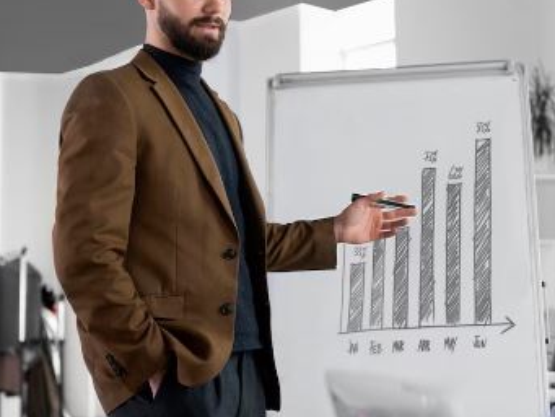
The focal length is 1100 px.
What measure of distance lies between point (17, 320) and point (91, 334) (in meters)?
6.56

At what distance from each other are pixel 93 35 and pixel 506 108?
563 centimetres

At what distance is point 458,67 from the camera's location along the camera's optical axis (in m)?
2.95

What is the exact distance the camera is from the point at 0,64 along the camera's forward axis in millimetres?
8412

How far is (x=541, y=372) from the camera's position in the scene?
8.97ft

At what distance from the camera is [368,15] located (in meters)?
8.44

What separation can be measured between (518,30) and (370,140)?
13.9 feet

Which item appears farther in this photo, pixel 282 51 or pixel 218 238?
pixel 282 51

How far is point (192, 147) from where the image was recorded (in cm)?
236

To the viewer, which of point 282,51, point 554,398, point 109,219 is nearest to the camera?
point 109,219

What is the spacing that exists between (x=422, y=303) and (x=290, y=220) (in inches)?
17.3

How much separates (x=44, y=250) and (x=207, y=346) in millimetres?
8169

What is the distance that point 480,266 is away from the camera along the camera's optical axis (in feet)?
9.11

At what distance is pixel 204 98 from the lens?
2559 millimetres

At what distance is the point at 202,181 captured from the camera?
2360 millimetres

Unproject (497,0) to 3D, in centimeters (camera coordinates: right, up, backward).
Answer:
(141, 134, -702)

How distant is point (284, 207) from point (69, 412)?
293 inches

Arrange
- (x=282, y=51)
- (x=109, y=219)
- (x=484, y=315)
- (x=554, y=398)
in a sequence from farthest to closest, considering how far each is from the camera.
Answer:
(x=282, y=51) → (x=554, y=398) → (x=484, y=315) → (x=109, y=219)

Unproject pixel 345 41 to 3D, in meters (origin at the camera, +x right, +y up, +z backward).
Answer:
(0.53, 1.30, -8.56)

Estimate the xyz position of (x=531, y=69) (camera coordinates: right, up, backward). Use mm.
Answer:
(1570, 863, -6726)

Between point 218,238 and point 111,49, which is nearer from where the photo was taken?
point 218,238

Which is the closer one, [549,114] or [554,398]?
[554,398]

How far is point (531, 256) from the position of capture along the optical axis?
2.75 m
